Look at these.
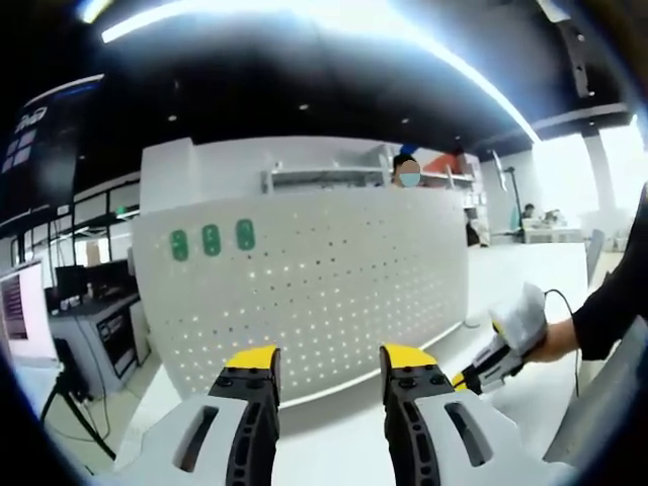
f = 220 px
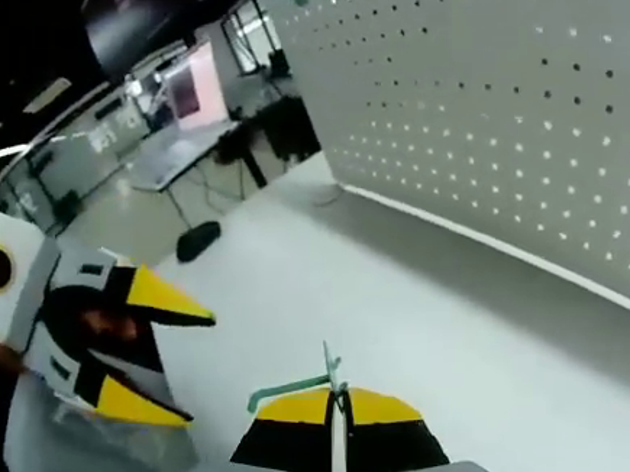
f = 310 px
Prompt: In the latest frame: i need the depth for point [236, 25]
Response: 4.24 meters

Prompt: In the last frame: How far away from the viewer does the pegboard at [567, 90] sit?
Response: 0.14 meters

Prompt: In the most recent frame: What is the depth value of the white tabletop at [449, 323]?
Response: 0.25 meters

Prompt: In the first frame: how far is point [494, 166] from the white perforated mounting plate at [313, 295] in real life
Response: 5.88 meters

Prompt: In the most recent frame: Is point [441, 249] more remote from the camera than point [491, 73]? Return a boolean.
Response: true

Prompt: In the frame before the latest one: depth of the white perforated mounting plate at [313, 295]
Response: 0.33 meters

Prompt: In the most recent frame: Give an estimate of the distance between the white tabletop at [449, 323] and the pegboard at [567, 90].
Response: 0.22 meters

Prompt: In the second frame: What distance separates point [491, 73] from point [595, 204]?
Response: 0.14 meters

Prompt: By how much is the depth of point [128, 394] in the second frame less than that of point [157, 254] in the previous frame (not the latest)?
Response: 0.13 meters

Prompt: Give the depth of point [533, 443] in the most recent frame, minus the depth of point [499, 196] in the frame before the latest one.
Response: -3.74 meters

